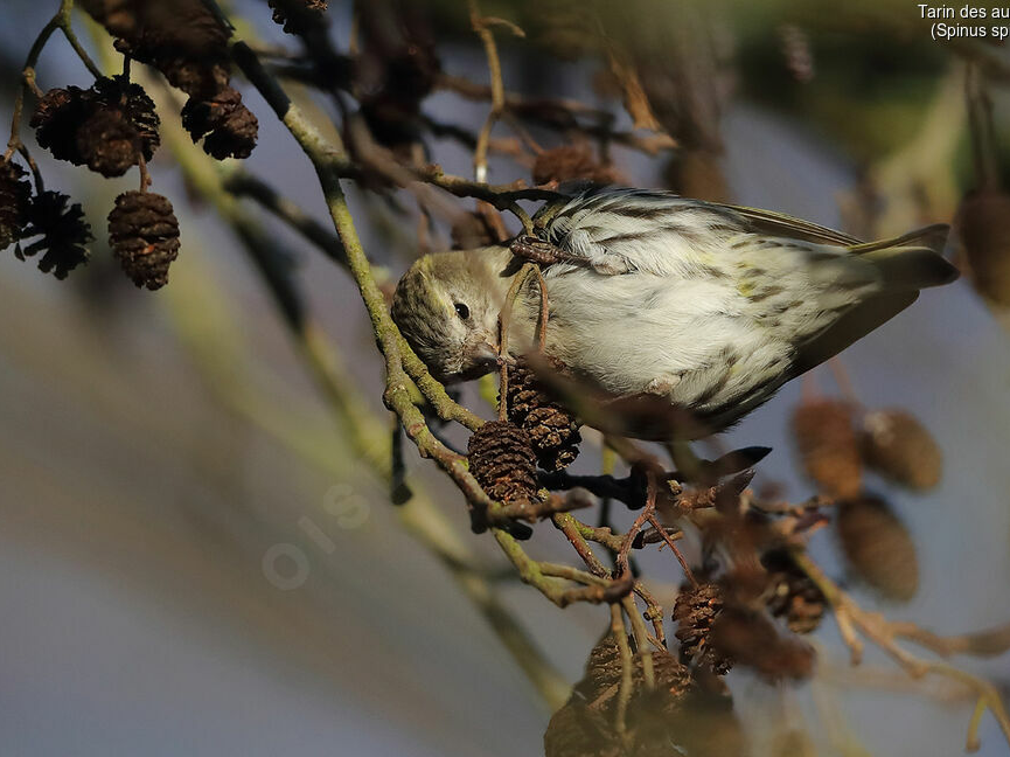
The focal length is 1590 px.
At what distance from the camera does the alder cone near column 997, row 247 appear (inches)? 11.0
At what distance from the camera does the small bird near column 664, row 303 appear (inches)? 11.3
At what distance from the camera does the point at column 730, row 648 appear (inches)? 8.9
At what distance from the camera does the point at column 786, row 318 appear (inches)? 11.2
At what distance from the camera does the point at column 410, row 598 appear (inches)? 11.2
